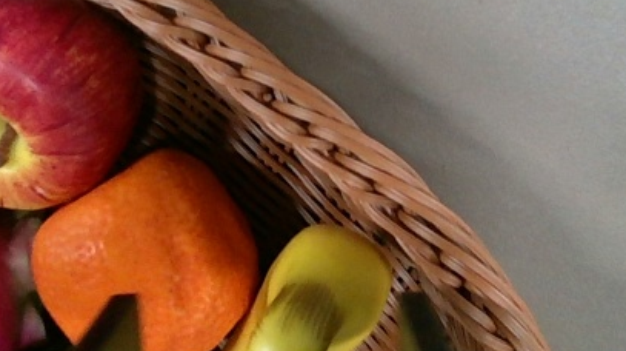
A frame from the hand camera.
Do I correct left or right to get aligned with the apple near (22, 91)?
Left
Is the yellow banana near (320, 302) right of the gripper or left of it?
Right
For this image, determine the depth of the yellow banana near (320, 302).
143 millimeters
How far must I push the gripper forward so the fingertips line up with the apple near (22, 91)?
23 millimeters
